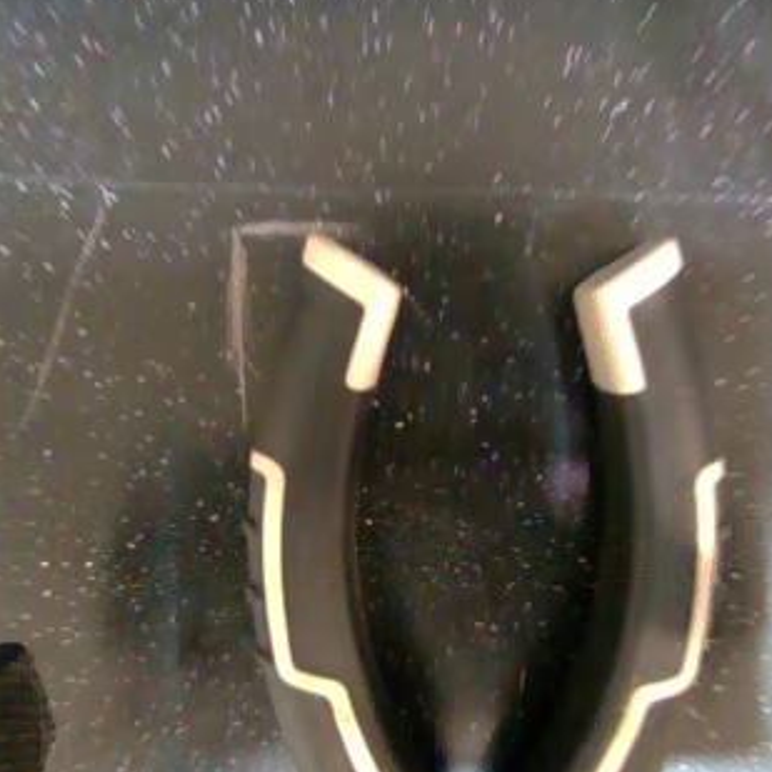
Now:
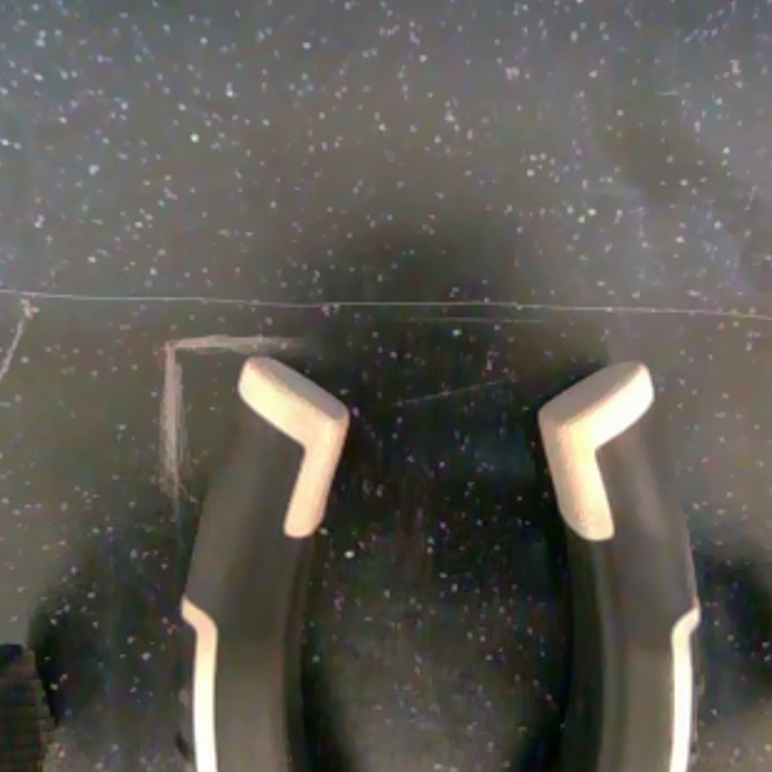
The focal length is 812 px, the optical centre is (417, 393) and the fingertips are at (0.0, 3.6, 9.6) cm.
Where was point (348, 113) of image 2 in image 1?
[398, 16]
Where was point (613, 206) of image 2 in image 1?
[643, 99]
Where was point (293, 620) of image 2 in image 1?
[352, 475]
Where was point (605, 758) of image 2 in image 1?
[635, 596]
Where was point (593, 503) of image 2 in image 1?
[624, 359]
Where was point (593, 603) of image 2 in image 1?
[623, 457]
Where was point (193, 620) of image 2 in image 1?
[262, 468]
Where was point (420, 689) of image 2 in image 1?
[464, 551]
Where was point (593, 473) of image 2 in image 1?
[625, 331]
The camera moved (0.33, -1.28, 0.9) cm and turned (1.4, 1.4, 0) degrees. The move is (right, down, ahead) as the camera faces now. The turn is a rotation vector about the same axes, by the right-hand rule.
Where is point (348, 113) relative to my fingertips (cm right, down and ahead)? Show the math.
Match in image 1: (398, 16)
Lens distortion: small
Without the rotation = (398, 16) rotated by (-1.4, -1.4, 0) degrees = (378, 40)
Parallax in y = 40 - 113 = -73 px
Pixels from centre = 40 - 393 = -353 px
Depth = (focal length * move down - pixels from centre * move ahead) / parallax = (812 * (-1.28) - (-353) * 0.9) / (-73) = (-1039.36 - (-317.7)) / (-73) = -721.66 / (-73) = 9.9 cm
Right of the camera = (x - centre x) * depth / focal length = (348 - 417) * 9.9 / 812 = -0.8 cm
Down from the camera = (y - centre y) * depth / focal length = (113 - 393) * 9.9 / 812 = -3.4 cm
From the fingertips = (right, down, depth) - fingertips = (-0.8, -3.4, 9.9) - (0.0, 3.6, 9.6) = (-0.8, -7.0, 0.3) cm
Would the fingertips close on that exact spot? no
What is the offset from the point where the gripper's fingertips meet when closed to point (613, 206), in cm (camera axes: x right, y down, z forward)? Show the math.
Match in image 1: (643, 99)
Lens distortion: small
Without the rotation = (643, 99) rotated by (-1.4, -1.4, 0) degrees = (620, 123)
Parallax in y = 123 - 206 = -83 px
Pixels from centre = 123 - 393 = -270 px
Depth = (focal length * move down - pixels from centre * move ahead) / parallax = (812 * (-1.28) - (-270) * 0.9) / (-83) = (-1039.36 - (-243)) / (-83) = -796.36 / (-83) = 9.6 cm
Right of the camera = (x - centre x) * depth / focal length = (613 - 417) * 9.6 / 812 = 2.3 cm
Down from the camera = (y - centre y) * depth / focal length = (206 - 393) * 9.6 / 812 = -2.2 cm
From the fingertips = (right, down, depth) - fingertips = (2.3, -2.2, 9.6) - (0.0, 3.6, 9.6) = (2.3, -5.8, 0.0) cm
Would the fingertips close on that exact spot? no
